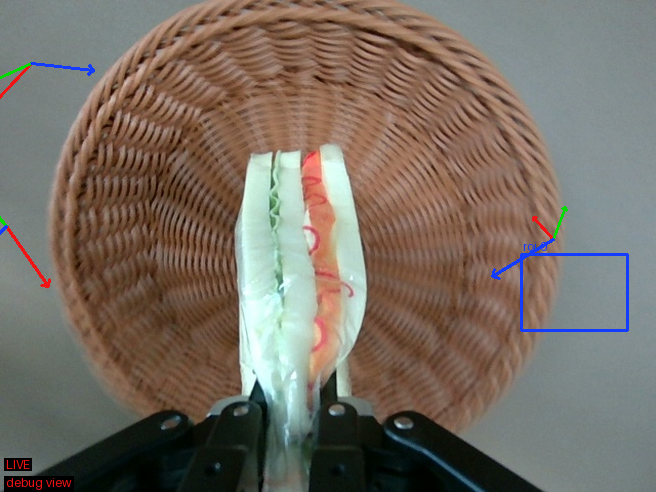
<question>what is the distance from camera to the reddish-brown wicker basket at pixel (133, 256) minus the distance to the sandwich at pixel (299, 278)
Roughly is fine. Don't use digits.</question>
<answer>Twelve centimetres.</answer>
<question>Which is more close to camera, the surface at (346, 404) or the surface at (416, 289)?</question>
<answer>The surface at (346, 404).</answer>
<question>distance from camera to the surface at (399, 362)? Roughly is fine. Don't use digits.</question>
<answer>Twenty-nine centimetres.</answer>
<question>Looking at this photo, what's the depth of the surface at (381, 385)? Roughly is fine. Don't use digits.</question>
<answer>Twenty-nine centimetres.</answer>
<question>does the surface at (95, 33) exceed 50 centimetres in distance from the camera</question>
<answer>No.</answer>
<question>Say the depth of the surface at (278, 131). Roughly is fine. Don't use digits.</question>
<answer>Twenty-five centimetres.</answer>
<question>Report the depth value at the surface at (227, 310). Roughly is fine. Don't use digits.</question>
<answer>Twenty-eight centimetres.</answer>
